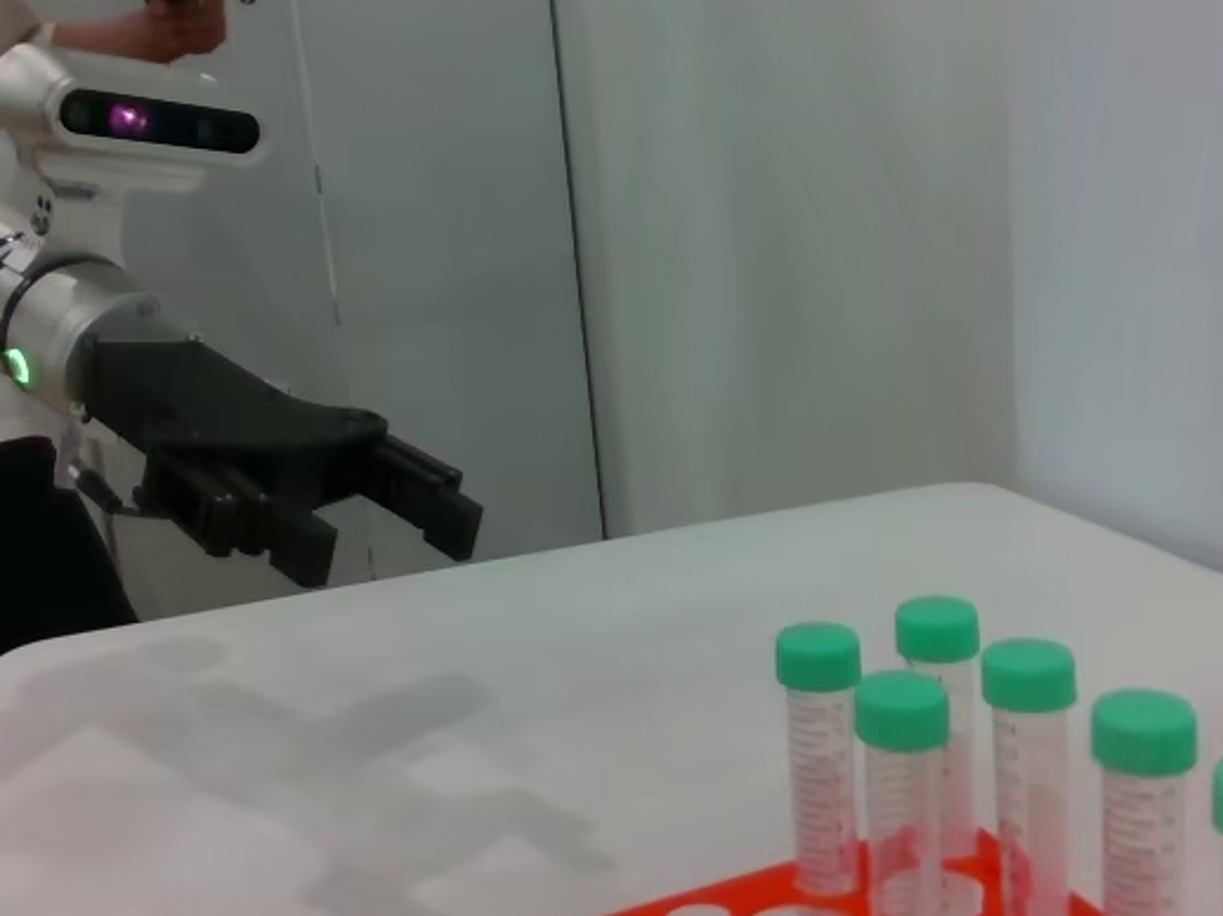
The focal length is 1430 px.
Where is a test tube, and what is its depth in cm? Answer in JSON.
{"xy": [1025, 671], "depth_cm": 34.0}
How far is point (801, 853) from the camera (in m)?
0.38
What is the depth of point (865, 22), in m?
1.11
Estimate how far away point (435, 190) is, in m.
2.03
